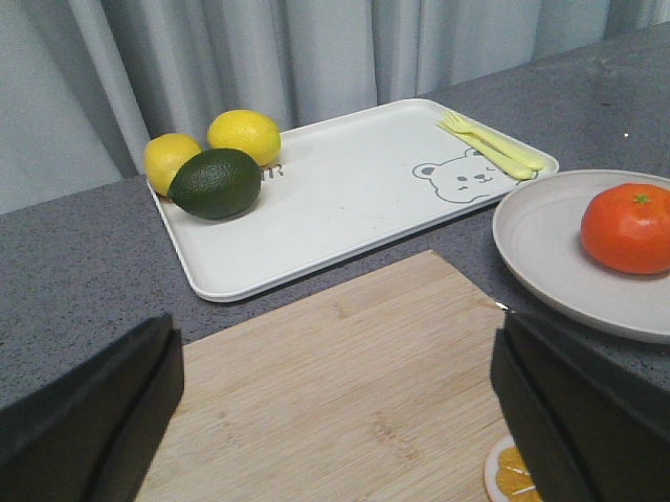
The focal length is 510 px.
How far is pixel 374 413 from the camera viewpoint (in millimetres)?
296

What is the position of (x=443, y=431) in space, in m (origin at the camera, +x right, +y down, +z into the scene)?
(0.059, 0.110, 0.283)

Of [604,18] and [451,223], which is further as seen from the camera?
[604,18]

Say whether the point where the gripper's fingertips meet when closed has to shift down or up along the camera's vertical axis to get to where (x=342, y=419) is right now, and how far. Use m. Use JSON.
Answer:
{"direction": "down", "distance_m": 0.075}

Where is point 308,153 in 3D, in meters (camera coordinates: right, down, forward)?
(-0.033, -0.092, 0.617)

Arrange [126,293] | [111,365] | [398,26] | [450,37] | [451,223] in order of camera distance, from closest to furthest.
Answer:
[111,365] < [126,293] < [451,223] < [398,26] < [450,37]

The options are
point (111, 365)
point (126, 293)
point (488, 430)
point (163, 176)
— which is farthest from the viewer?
point (163, 176)

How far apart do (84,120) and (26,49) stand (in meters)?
0.086

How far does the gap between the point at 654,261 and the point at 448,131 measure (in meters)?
0.311

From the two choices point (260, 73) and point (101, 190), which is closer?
point (101, 190)

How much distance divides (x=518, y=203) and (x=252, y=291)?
0.841 ft

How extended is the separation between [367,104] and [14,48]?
1.379 feet

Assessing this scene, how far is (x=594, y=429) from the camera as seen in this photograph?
7.8cm

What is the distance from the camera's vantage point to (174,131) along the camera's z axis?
62.5cm

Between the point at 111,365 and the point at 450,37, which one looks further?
the point at 450,37

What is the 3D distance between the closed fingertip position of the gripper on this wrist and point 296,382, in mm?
213

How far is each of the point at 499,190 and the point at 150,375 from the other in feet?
1.509

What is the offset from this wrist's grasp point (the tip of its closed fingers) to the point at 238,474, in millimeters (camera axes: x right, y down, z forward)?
(-51, 95, 156)

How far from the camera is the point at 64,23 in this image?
1.707ft

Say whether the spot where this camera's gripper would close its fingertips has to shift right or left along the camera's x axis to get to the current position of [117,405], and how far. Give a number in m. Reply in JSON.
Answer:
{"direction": "left", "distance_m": 0.037}

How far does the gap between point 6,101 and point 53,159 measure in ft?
0.237

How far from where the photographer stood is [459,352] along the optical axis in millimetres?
329

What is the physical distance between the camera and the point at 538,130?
63.0cm

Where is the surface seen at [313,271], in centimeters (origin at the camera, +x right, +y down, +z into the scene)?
(-1.8, 3.5, 42.9)

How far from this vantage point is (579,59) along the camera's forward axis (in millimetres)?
829

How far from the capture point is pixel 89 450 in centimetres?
8.1

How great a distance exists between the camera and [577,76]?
765mm
